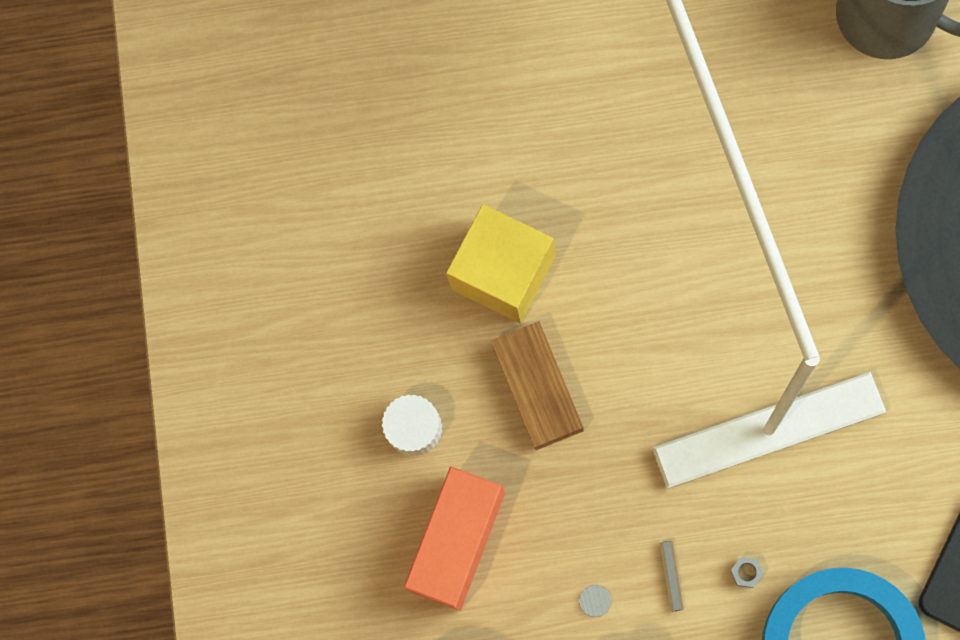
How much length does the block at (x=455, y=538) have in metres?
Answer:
Estimated 0.09 m.
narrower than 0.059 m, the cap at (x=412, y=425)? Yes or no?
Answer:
Yes.
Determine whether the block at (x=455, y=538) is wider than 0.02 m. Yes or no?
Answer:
Yes.
